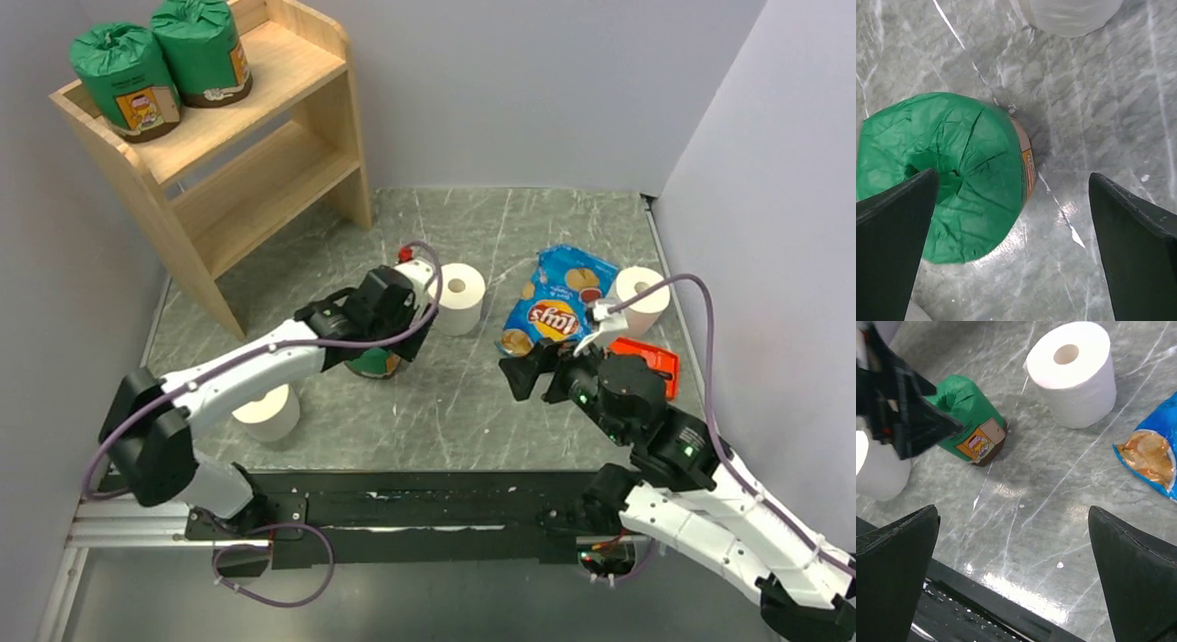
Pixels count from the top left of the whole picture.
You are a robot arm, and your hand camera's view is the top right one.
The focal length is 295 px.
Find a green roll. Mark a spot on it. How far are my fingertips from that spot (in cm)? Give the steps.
Where the fingertips would meet: pixel (1012, 177), depth ≈ 14.9 cm
Green roll: pixel (957, 164), depth ≈ 18.2 cm
Ahead = object depth − fingertip depth = 18.2 − 14.9 = 3.3 cm
Right of the fingertips ≈ -3.5 cm
Down from the fingertips ≈ -0.5 cm
Straight-line distance = √(ahead² + right² + down²) = √(3.3² + (-3.5)² + (-0.5)²) = 4.8 cm
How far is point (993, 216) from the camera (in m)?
0.182
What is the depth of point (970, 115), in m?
0.177
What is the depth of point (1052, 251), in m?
0.294
